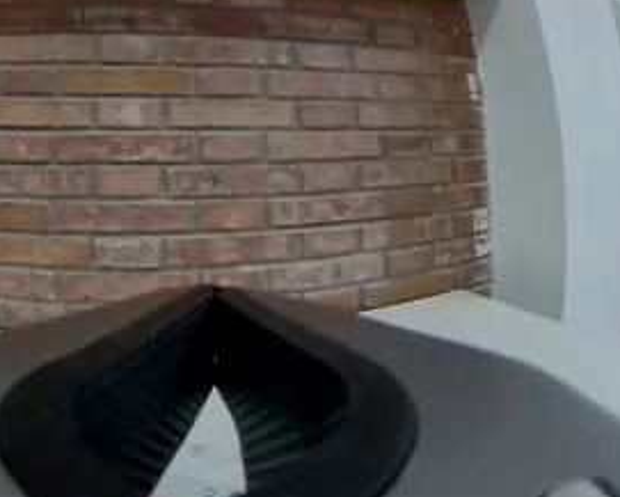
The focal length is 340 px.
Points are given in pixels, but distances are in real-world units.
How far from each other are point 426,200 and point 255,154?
1.227 feet

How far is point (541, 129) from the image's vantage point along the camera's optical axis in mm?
645

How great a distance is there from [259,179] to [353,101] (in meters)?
0.236

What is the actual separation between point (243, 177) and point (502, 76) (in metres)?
0.611

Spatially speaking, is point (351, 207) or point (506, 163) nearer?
point (351, 207)

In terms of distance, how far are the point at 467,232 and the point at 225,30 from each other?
665mm

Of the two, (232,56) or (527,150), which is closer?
(232,56)

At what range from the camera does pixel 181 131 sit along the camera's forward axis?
509 mm

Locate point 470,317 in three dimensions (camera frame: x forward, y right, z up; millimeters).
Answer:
(651, 286, -132)

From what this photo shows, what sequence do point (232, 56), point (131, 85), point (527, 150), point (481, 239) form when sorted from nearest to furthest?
1. point (131, 85)
2. point (232, 56)
3. point (527, 150)
4. point (481, 239)

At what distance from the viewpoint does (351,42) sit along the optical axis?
23.39 inches

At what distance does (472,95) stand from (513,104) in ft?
0.319

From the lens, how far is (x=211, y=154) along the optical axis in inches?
21.13

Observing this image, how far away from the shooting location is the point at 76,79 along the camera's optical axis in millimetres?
419

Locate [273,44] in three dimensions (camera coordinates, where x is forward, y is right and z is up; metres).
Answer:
(0.535, -0.052, 0.354)

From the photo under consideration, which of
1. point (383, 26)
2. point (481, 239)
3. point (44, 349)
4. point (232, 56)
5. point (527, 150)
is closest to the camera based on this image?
point (44, 349)

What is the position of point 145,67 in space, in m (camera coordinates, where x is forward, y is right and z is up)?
(0.459, -0.263, 0.284)

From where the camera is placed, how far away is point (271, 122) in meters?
0.565

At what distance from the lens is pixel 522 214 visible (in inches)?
28.91

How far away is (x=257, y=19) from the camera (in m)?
0.513

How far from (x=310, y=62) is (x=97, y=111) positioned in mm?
391

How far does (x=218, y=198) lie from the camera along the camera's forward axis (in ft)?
1.830

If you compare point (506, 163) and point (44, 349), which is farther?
point (506, 163)
